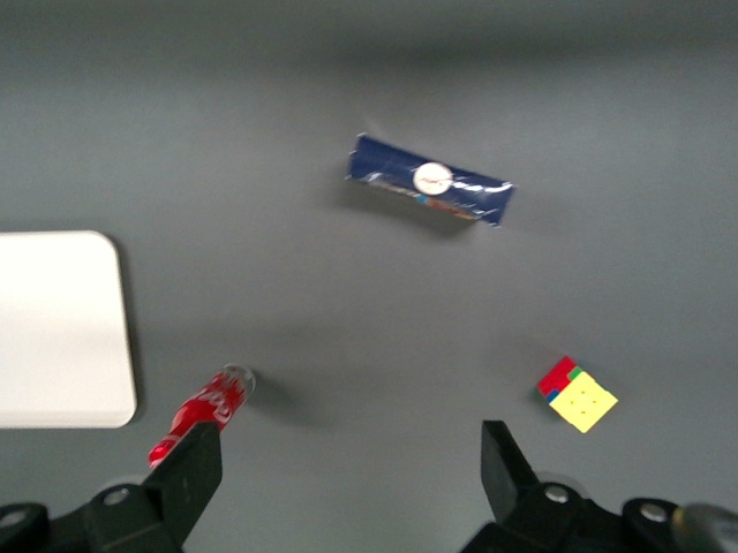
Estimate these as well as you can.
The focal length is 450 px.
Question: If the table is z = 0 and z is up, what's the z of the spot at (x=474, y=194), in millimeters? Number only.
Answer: 126

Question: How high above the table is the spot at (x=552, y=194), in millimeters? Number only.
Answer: 0

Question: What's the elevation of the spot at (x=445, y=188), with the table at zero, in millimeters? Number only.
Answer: 127

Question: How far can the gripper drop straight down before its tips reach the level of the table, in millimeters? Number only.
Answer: 409

